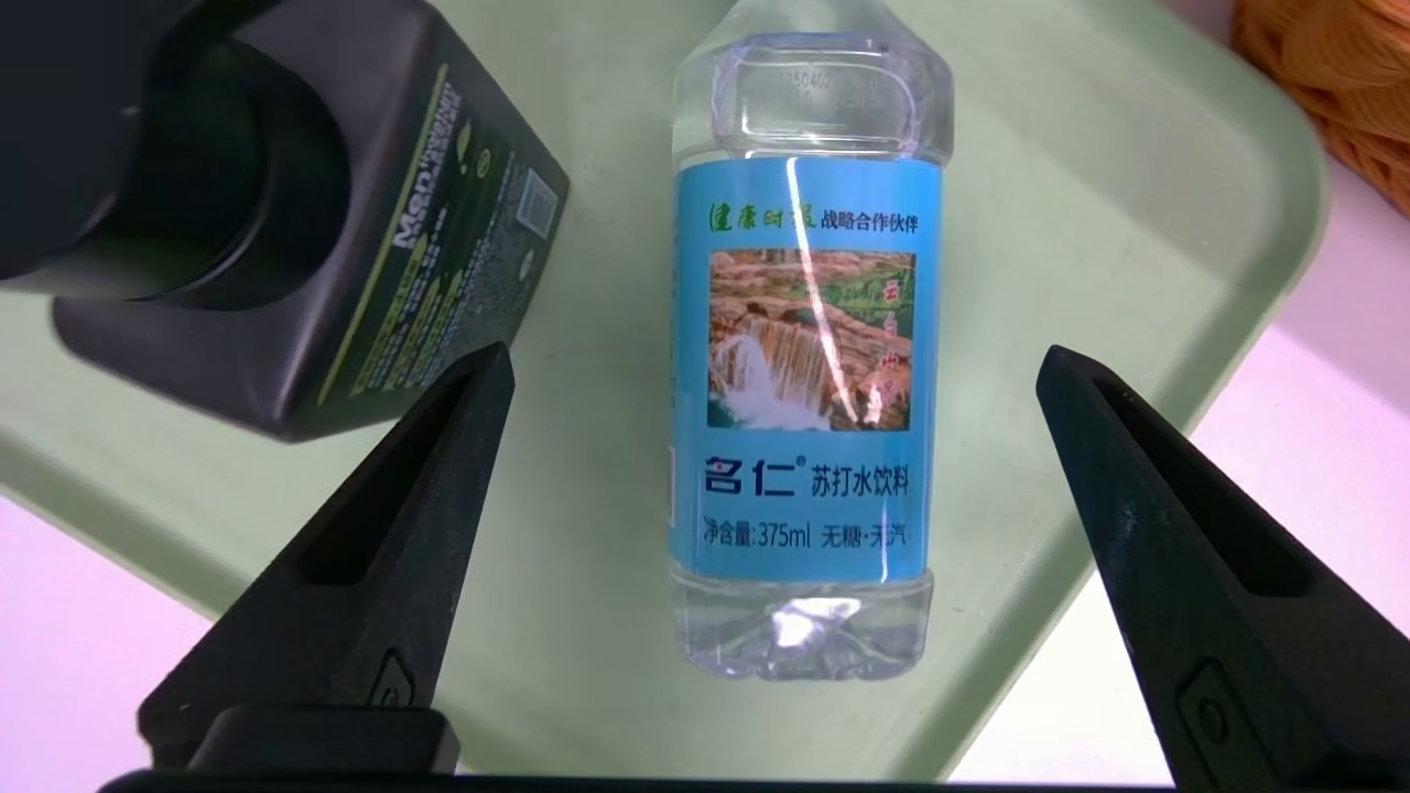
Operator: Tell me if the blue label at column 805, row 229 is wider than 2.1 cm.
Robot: yes
